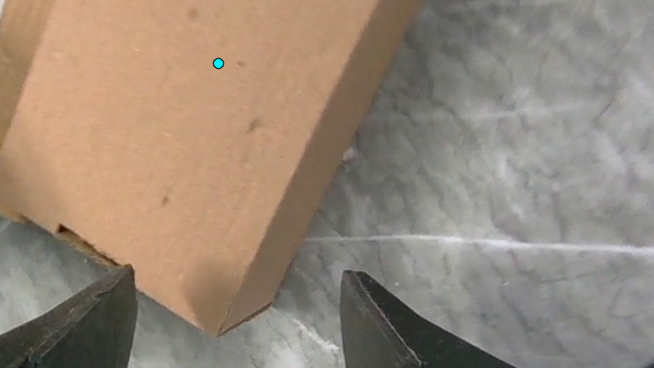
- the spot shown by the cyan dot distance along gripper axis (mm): 51
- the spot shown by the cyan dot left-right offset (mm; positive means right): -6
